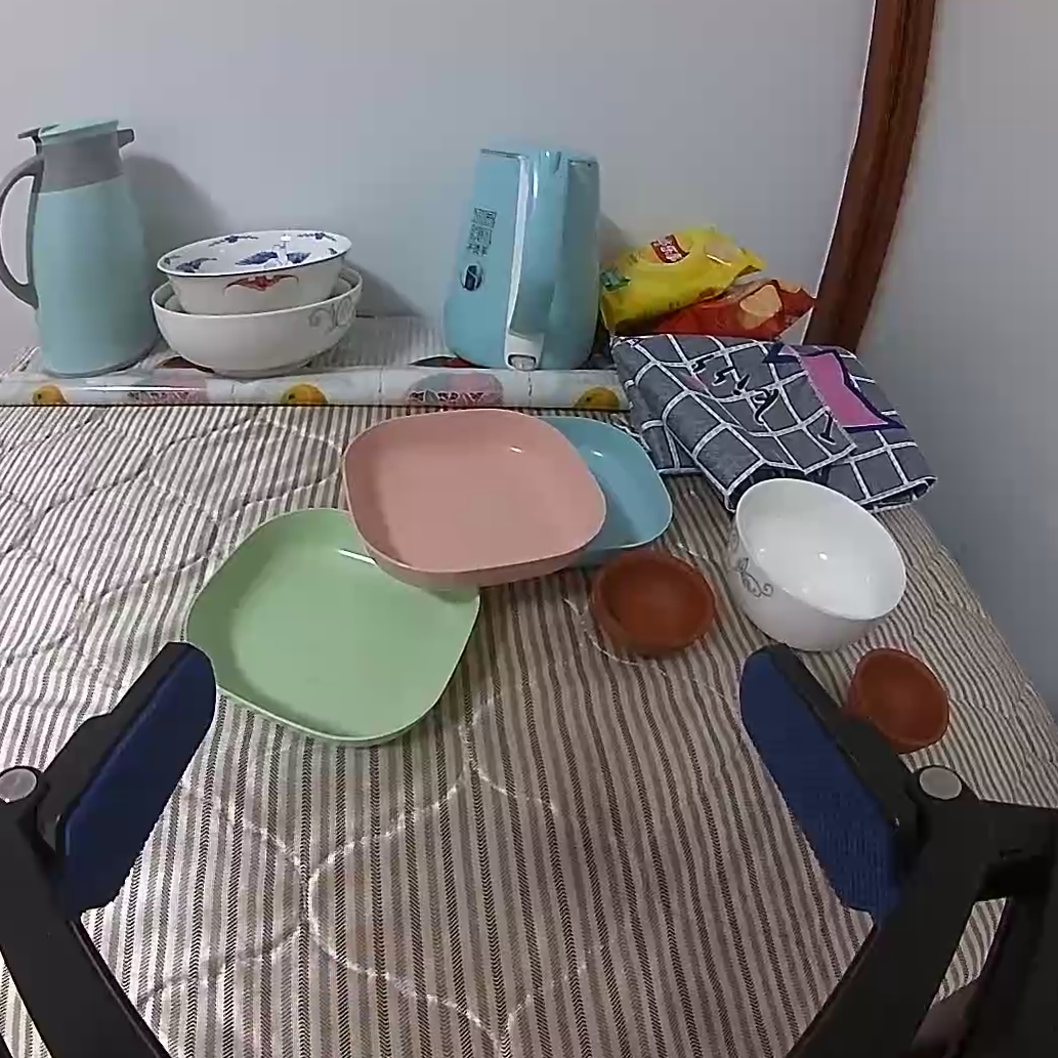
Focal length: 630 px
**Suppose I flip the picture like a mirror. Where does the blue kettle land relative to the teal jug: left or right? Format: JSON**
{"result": "left"}

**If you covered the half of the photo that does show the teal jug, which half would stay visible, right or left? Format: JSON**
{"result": "right"}

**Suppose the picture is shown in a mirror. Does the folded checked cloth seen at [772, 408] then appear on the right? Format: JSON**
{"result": "no"}

